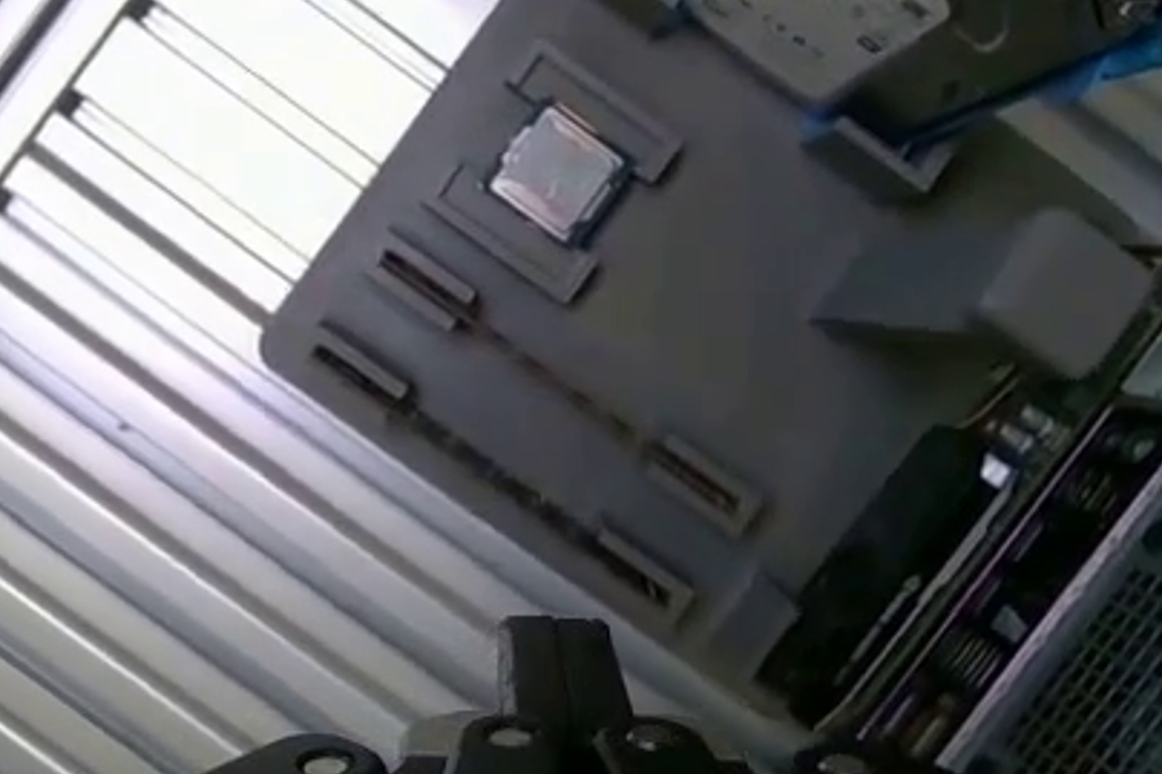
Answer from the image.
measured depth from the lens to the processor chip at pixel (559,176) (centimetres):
35.9
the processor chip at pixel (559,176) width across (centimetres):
3.5
